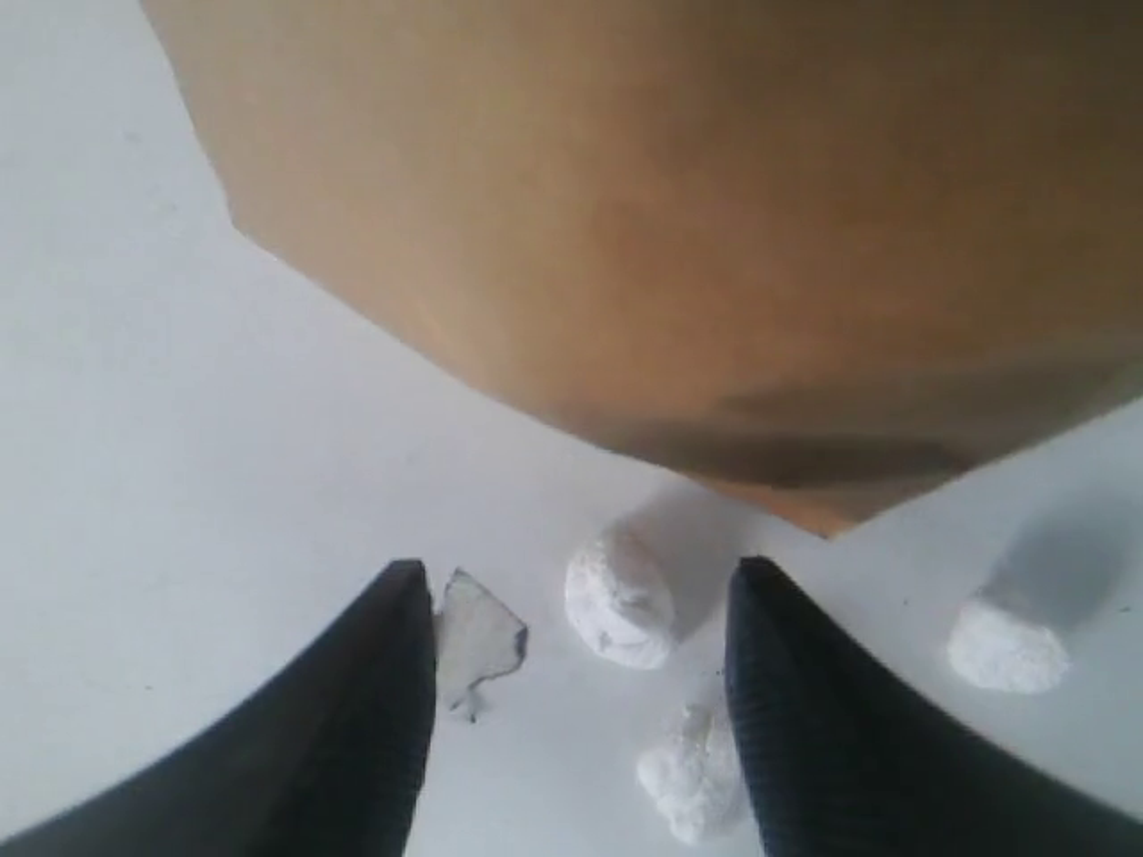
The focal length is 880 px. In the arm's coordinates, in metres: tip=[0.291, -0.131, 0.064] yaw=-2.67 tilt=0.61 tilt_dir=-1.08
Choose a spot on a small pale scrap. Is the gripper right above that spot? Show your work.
Small pale scrap: pixel (483, 638)
Spot straight below the gripper: (582, 621)
Error right in the picture ≈ -0.020 m
Error up in the picture ≈ -0.003 m
Picture right, in the arm's axes = (cos(yaw), sin(yaw)) = (cos(-2.67), sin(-2.67)) = (-0.891, -0.454)
Picture up, in the arm's axes = (-sin(yaw), cos(yaw)) = (0.454, -0.891)
Move = error right × picture right + error up × picture up = -0.020 × (-0.891, -0.454) + (-0.003) × (0.454, -0.891) = (0.016, 0.012) m
Target = tip + move = (0.291, -0.131) + (0.016, 0.012) = (0.307, -0.119) m
Distance to move = √(0.016² + 0.012²) = 0.02000 m
Lined up (within 0.02 m)? 0.02000 ≥ 0.02, so no
